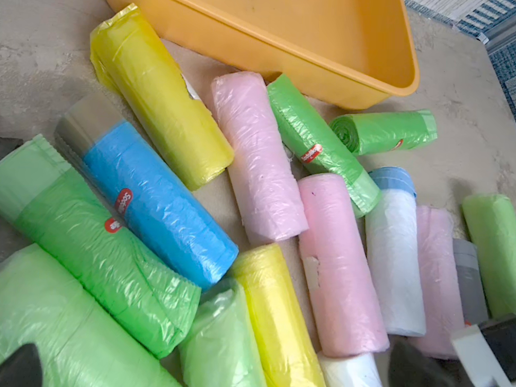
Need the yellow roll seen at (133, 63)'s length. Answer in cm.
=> 13.5 centimeters
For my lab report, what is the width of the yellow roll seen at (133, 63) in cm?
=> 4.4 centimeters
